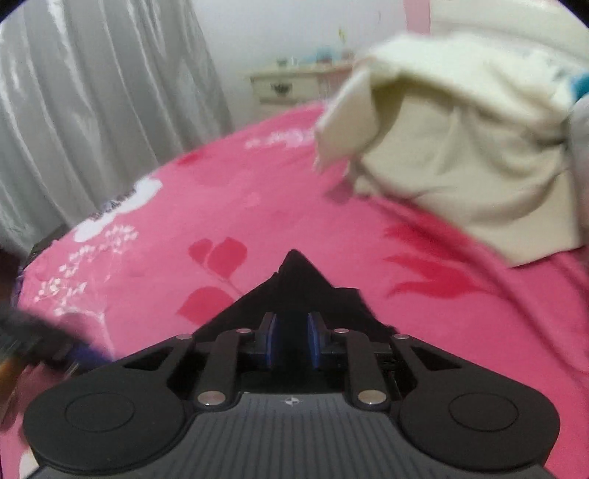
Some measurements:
Query: Please determine how far apart the spot at (258,45) and the black garment at (295,280) are.
A) 44 cm B) 25 cm C) 78 cm D) 140 cm
Result: D
Query: Estimate the real-world distance between the grey curtain at (92,92) and the cream nightstand at (291,85).
A) 90 cm B) 179 cm
Result: A
Query: Could you estimate how far the crumpled cream garment at (460,147) is from the camera?
A) 6 cm B) 12 cm C) 25 cm D) 3 cm
Result: C
Query: depth check: the cream nightstand at (291,85) vs the black garment at (295,280), which is farther
A) the black garment B) the cream nightstand
Result: B
Query: What's the depth to the grey curtain at (92,92)?
A) 174 cm B) 82 cm C) 57 cm D) 119 cm
Result: B
